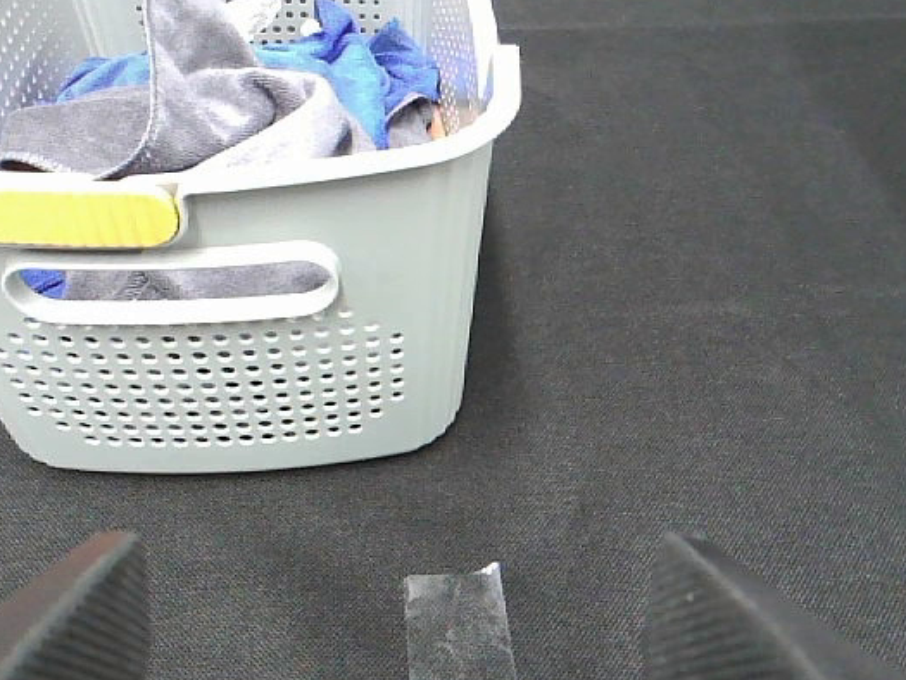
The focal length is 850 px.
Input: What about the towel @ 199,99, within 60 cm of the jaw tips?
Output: yes
